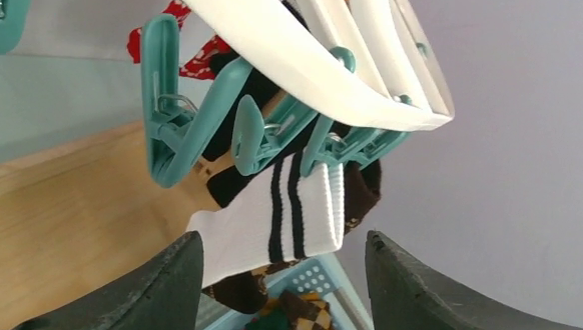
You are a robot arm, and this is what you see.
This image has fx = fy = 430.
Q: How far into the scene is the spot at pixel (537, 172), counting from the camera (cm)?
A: 62.8 cm
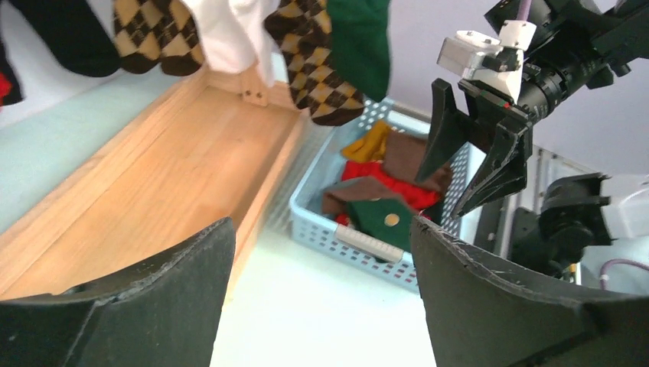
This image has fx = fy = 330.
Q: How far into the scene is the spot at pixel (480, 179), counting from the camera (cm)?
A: 32.0 cm
